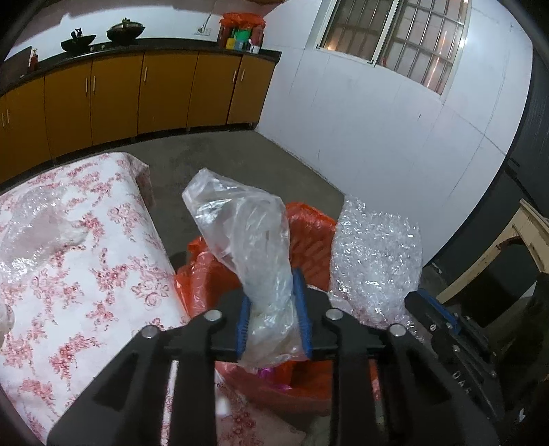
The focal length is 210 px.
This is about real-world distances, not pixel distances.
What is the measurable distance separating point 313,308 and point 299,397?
126 mm

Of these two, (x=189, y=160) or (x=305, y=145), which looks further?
(x=305, y=145)

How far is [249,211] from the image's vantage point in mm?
93

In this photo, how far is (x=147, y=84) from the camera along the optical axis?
102.2 cm

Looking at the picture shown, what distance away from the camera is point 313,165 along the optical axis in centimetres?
164.3

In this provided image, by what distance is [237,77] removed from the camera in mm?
1431

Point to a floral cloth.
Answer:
(85,257)

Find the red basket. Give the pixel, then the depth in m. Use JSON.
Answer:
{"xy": [308, 233], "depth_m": 0.334}

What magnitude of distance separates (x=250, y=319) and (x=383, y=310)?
0.407 ft

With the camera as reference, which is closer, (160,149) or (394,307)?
(394,307)

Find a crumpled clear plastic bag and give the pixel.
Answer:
[247, 233]

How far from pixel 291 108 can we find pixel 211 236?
1.817 m

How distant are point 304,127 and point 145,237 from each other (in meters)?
1.628

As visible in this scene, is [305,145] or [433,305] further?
[305,145]

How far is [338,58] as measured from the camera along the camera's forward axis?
113.7 cm

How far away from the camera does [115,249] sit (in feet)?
0.625

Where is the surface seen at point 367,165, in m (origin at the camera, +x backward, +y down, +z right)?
(-1.301, -0.400, 0.639)

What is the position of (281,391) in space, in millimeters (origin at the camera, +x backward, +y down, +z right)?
(-139, 144, 7)

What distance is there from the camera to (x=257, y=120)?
1917mm

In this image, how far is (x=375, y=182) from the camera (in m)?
1.293
